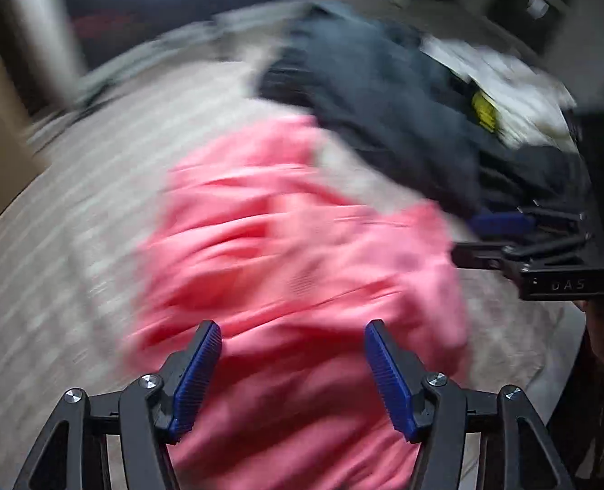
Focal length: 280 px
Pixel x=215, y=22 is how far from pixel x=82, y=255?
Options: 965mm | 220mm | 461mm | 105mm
461mm
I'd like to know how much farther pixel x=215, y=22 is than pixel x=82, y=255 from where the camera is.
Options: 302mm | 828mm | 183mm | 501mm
183mm
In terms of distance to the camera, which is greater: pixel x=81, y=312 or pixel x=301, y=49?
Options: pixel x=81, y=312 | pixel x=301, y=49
pixel x=301, y=49
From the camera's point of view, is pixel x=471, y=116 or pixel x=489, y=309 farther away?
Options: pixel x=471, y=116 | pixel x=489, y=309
pixel x=471, y=116
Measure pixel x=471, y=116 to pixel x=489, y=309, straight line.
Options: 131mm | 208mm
208mm
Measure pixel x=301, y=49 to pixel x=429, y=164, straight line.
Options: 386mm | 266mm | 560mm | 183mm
183mm
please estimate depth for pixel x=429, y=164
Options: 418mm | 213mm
213mm
